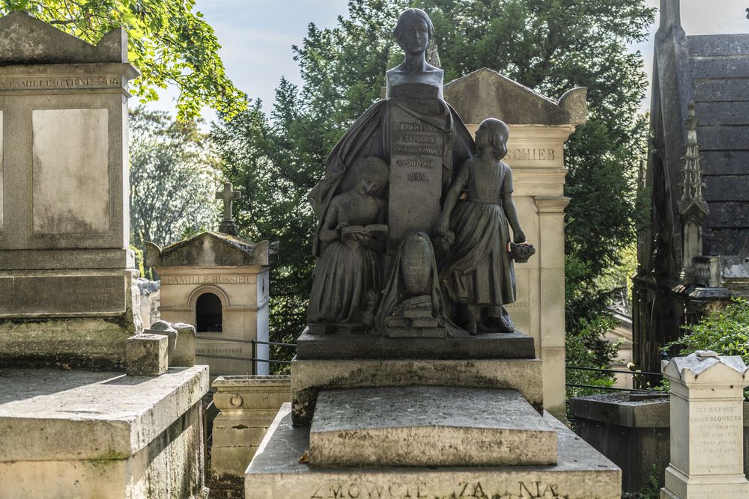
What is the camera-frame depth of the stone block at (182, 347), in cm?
653.9
